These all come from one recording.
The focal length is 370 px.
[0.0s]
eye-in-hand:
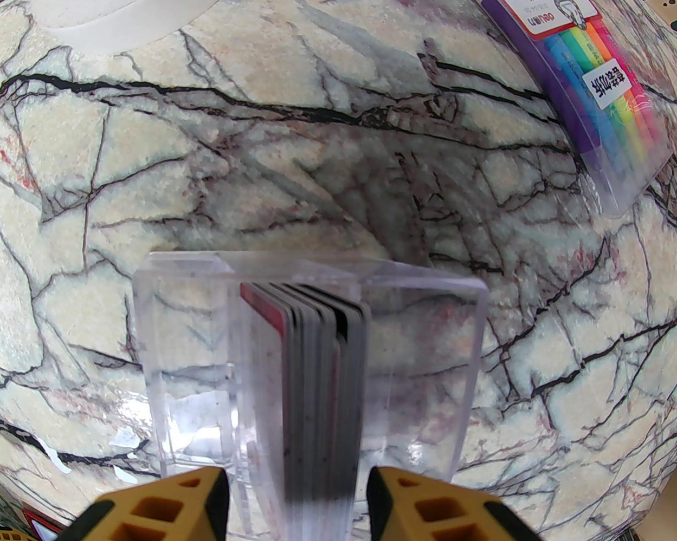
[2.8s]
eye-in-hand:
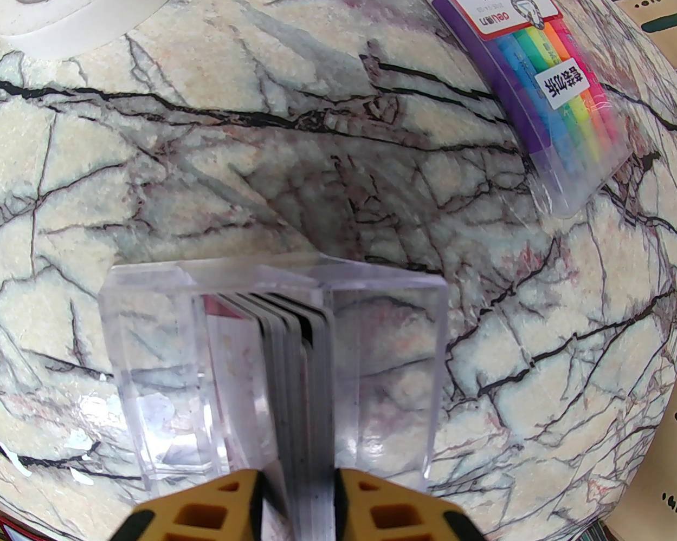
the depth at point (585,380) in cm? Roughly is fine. about 20 cm
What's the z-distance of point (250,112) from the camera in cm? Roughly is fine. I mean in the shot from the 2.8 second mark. about 14 cm
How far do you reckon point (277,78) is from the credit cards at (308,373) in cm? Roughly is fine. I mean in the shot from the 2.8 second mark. about 12 cm
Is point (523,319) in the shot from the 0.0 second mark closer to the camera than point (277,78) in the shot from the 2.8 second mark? no
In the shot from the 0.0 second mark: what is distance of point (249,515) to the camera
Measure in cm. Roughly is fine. about 16 cm
